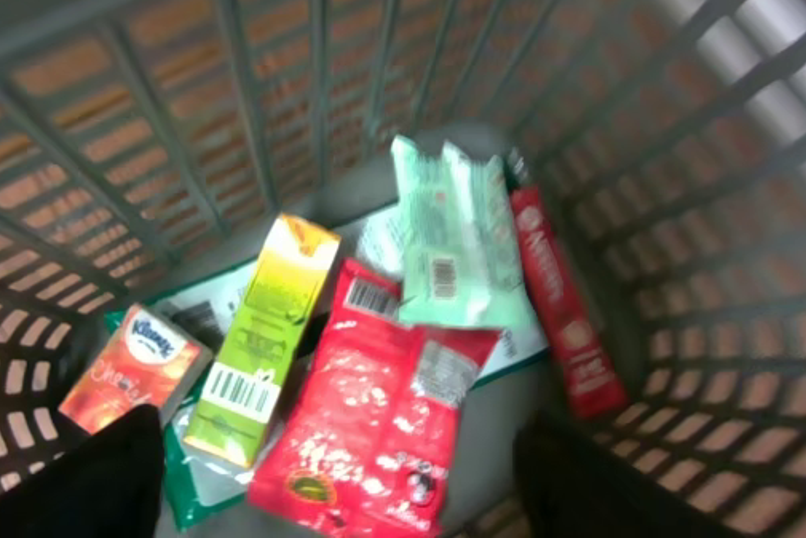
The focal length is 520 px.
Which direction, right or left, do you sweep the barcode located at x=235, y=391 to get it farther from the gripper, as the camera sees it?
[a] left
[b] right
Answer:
[a] left
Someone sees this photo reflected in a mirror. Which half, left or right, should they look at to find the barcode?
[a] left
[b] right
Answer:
[b] right
